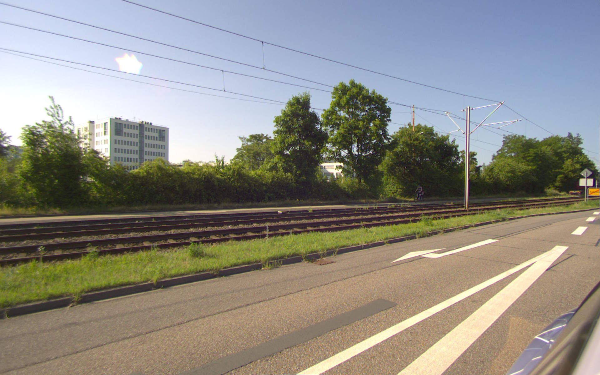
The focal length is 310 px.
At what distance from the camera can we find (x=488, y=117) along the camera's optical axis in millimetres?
21946

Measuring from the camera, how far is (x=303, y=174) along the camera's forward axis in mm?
26852

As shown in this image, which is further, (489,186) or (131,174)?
(489,186)

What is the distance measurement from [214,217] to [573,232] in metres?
14.0

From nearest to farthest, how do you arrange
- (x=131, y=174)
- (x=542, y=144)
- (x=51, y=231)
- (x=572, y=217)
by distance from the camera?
(x=51, y=231) < (x=572, y=217) < (x=131, y=174) < (x=542, y=144)

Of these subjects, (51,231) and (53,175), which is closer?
(51,231)

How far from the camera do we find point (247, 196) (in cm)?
2371

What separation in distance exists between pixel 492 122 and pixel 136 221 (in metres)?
22.9

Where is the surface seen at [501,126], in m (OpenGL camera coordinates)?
(14.03, 3.78, -21.20)

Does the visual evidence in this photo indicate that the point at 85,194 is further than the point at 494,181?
No

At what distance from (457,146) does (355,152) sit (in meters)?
15.5

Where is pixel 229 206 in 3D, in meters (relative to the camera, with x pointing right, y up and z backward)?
(-4.66, -1.54, -21.65)

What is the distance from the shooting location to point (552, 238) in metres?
9.16

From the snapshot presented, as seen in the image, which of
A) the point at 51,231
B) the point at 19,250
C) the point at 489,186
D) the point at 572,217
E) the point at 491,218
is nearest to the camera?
the point at 19,250

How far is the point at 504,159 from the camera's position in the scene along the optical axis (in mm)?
55537

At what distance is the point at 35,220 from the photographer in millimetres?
13029

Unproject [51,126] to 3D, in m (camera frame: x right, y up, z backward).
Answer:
(-12.89, 2.94, -16.34)

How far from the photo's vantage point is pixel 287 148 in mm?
25261

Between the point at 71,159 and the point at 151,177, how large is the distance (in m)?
4.15

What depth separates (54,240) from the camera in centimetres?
892

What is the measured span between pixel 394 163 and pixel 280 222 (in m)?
25.7

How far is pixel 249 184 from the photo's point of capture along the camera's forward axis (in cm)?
2385

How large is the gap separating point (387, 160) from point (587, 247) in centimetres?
3204
